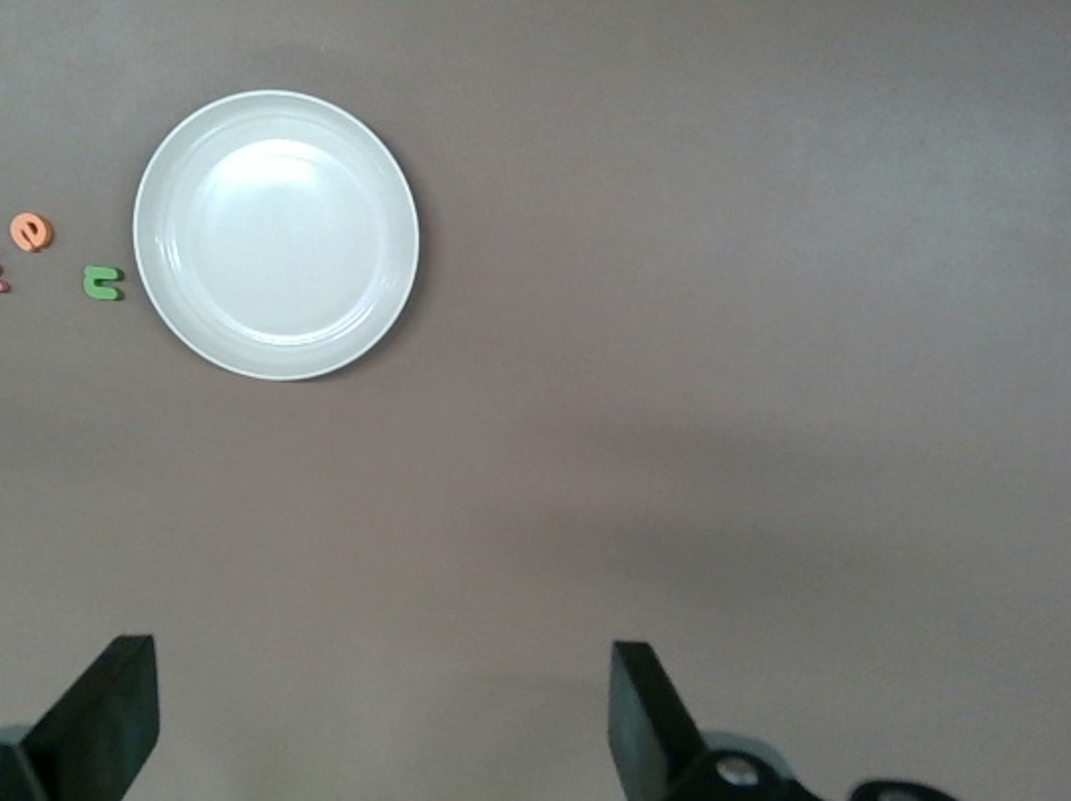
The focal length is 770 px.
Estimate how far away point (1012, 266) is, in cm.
56.2
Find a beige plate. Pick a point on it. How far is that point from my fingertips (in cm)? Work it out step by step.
Where the fingertips would meet: pixel (391, 658), depth ≈ 16.4 cm
Beige plate: pixel (276, 234), depth ≈ 55.3 cm
Ahead = object depth - fingertip depth = 55.3 - 16.4 = 38.9 cm
Right of the fingertips ≈ -10.8 cm
Down from the fingertips ≈ -16.3 cm
Distance = √(ahead² + right² + down²) = √(38.9² + (-10.8)² + (-16.3)²) = 43.5 cm
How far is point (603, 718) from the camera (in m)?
0.638
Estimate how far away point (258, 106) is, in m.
0.523
